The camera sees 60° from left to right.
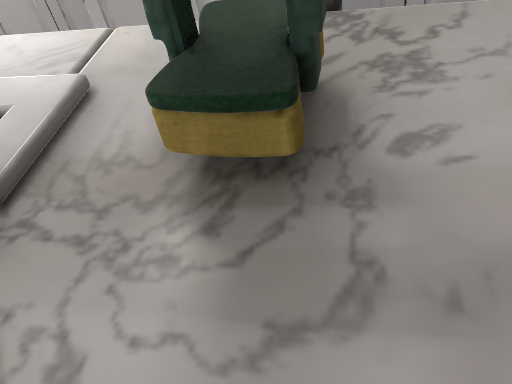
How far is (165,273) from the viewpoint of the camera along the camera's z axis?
6.99 inches

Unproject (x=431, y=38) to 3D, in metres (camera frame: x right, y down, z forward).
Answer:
(0.109, -0.095, 0.277)

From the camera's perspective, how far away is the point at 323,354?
14.5cm

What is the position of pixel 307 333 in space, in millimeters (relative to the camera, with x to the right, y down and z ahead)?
(17, 48, 151)

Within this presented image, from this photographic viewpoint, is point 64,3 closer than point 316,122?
No

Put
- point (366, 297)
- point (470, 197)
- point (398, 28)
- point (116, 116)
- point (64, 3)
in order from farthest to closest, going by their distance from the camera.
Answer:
point (64, 3)
point (398, 28)
point (116, 116)
point (470, 197)
point (366, 297)

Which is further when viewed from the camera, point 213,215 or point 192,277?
point 213,215

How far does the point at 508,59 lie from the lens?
0.815ft

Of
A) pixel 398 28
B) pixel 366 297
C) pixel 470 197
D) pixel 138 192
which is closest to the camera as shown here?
pixel 366 297

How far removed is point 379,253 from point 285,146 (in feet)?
0.187

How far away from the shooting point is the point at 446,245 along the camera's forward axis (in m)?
0.168

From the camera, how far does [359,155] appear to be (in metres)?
0.210

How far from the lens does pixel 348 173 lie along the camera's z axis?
0.203m

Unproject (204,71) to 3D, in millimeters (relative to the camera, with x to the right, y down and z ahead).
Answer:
(-22, -51, 188)

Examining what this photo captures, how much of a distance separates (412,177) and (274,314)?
0.288 ft

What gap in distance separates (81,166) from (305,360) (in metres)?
0.157

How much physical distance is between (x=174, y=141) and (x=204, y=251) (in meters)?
0.051

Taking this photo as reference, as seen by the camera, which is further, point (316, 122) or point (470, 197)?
point (316, 122)

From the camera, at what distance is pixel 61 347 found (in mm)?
161

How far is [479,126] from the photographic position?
212 mm

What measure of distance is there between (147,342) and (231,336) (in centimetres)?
3.0

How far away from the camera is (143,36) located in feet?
1.122

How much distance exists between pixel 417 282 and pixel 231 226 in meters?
0.077
